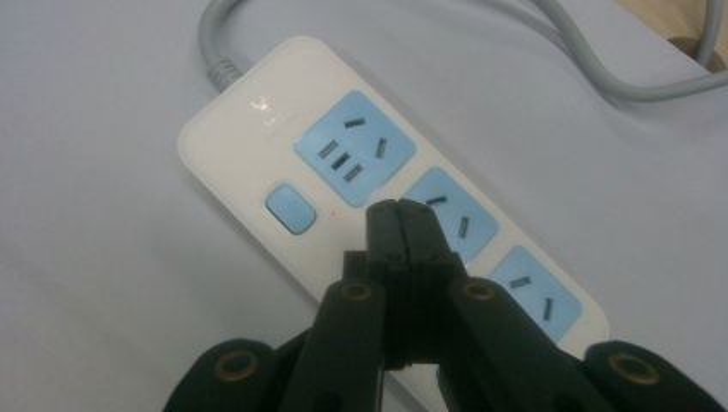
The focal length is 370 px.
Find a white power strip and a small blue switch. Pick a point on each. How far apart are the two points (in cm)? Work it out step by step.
White power strip: at (301, 150), depth ~ 13.6 cm
Small blue switch: at (287, 203), depth ~ 13.2 cm
Gap in the image plane ~ 2.0 cm
Depth gap = 13.6 - 13.2 = 0.4 cm
Straight-line distance = sqrt(gap in the image plane**2 + depth gap**2) = sqrt(2.0**2 + 0.4**2) = 2.0 cm
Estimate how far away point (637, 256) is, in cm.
17.2
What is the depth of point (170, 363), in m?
0.15
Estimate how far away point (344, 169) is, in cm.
13.6
